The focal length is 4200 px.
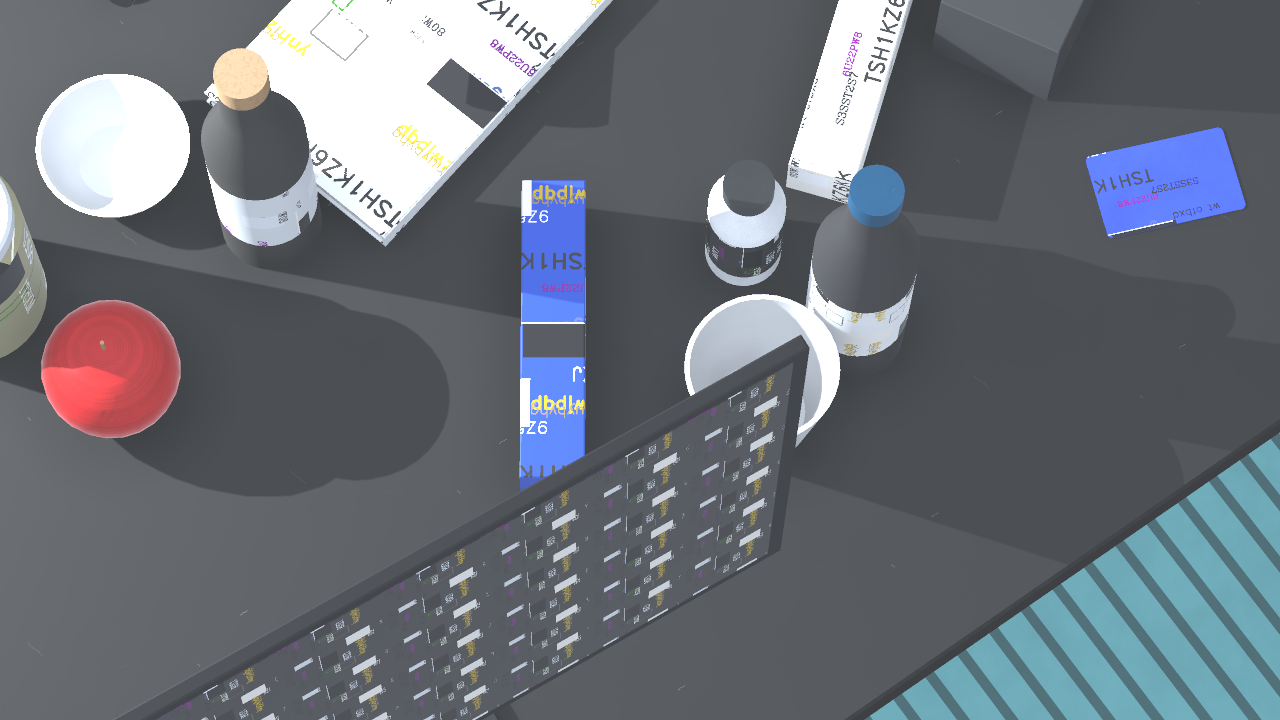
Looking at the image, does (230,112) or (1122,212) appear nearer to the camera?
(230,112)

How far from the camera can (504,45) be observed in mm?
2536

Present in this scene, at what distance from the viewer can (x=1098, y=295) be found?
2504 millimetres

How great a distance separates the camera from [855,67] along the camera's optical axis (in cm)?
250.8

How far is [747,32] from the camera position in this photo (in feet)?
8.387

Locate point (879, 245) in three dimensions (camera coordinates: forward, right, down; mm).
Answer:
(2314, 132, -63)

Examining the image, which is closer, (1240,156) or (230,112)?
(230,112)

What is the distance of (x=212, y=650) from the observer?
242.9 cm

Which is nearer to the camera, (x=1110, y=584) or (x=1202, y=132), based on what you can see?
(x=1202, y=132)

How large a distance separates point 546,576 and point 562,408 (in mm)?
328

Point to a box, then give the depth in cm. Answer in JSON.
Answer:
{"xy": [552, 327], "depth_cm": 244.5}

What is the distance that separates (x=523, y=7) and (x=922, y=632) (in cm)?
45.3

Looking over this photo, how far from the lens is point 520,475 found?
2.416m

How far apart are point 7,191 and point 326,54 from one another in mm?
249

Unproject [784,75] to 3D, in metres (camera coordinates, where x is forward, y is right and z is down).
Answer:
(2.547, 0.088, -0.173)

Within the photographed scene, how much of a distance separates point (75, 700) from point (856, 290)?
0.509 m

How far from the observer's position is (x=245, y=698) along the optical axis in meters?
2.005

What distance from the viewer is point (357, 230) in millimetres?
2513
